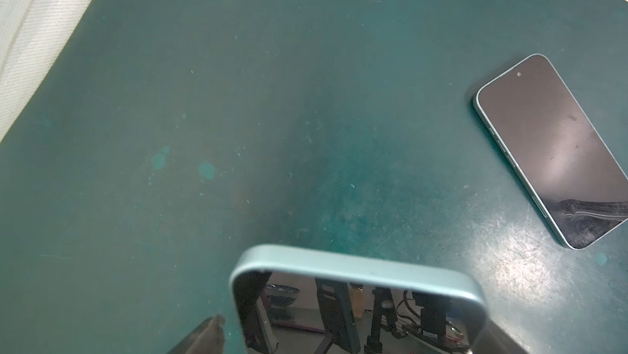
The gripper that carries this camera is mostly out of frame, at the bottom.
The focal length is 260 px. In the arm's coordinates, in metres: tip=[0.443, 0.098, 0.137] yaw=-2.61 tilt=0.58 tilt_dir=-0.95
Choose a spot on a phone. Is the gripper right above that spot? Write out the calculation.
Phone: at (357, 275)
Where the gripper would land: (353, 267)
Gap right in the picture ~ 0.004 m
Gap up in the picture ~ 0.025 m (measured parallel to the ground, though from here the point appears below the landing spot)
Picture right, in the arm's axes = (cos(yaw), sin(yaw)) = (cos(-2.61), sin(-2.61)) = (-0.862, -0.507)
Picture up, in the arm's axes = (-sin(yaw), cos(yaw)) = (0.507, -0.862)
Move = gap right * picture right + gap up * picture up = 0.004 * (-0.862, -0.507) + 0.025 * (0.507, -0.862) = (0.009, -0.024) m
New position = tip + move = (0.443, 0.098) + (0.009, -0.024) = (0.452, 0.074) m
Length of the move = sqrt(0.009**2 + (-0.024)**2) = 0.026 m
Lined up (within 0.02 m)? 0.026 >= 0.02, so no
